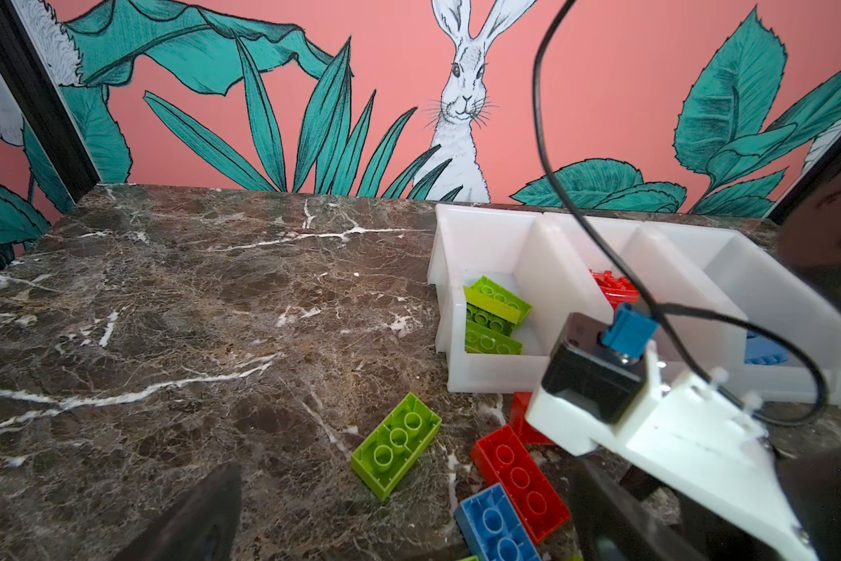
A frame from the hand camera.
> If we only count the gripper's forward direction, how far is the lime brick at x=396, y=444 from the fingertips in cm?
Around 11.2 centimetres to go.
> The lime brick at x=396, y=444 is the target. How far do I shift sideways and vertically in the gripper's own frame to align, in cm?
Go 0.1 centimetres to the left and 12.0 centimetres down.
